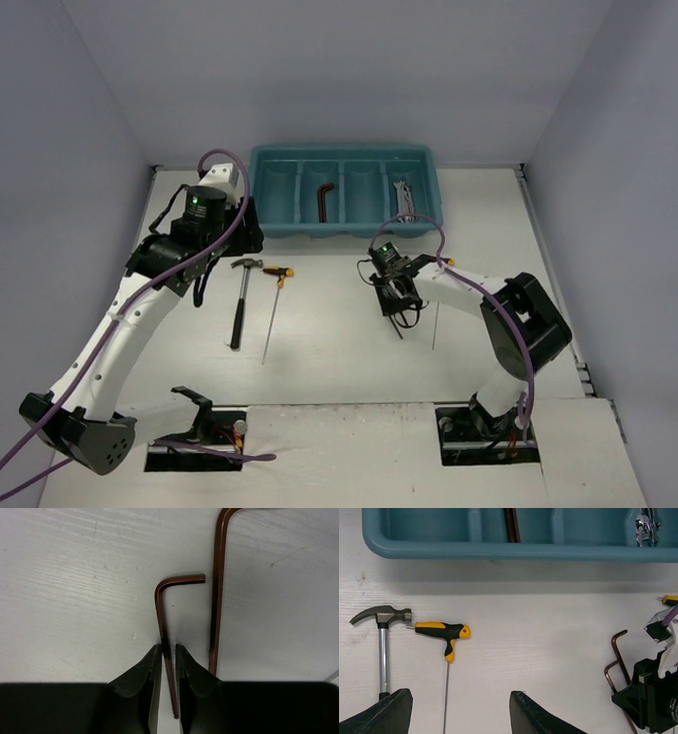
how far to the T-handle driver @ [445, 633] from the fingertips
Roughly 25.7 cm
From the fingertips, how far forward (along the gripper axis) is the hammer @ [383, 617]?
Roughly 20.6 cm
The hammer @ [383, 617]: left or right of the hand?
Left
